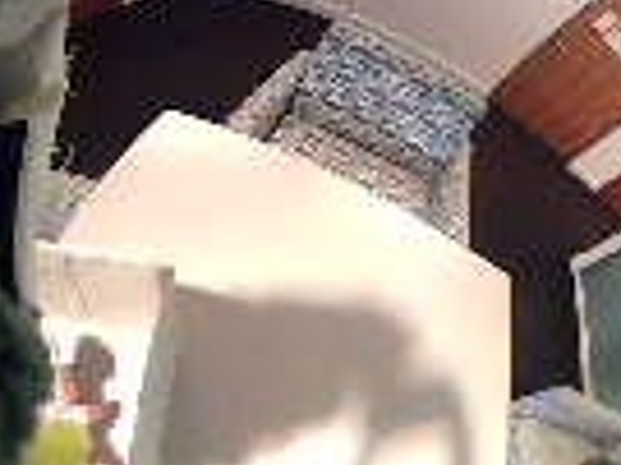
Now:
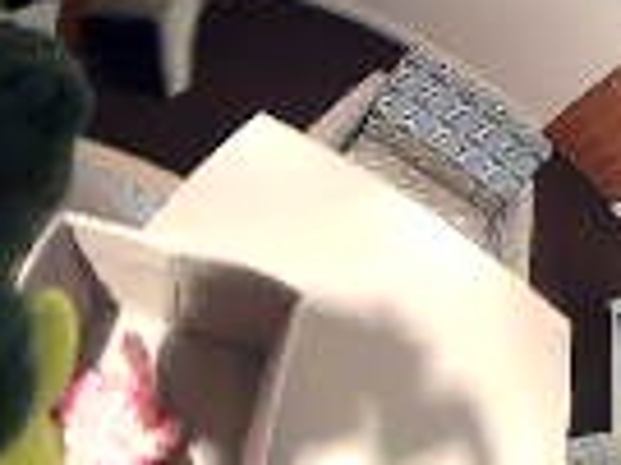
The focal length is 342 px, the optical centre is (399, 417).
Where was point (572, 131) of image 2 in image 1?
[522, 93]
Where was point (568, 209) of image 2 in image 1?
[521, 172]
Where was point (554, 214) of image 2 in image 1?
[505, 177]
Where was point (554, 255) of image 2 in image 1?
[506, 218]
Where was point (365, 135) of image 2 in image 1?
[293, 114]
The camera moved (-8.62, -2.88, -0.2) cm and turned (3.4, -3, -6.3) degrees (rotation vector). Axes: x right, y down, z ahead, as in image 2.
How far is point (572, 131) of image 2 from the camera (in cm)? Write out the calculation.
In image 1: (522, 93)
Lens distortion: too large to triangulate
Depth by eye: about 285.5 cm
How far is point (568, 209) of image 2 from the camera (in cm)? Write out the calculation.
In image 1: (521, 172)
Lens distortion: too large to triangulate
Depth by eye: about 282.6 cm
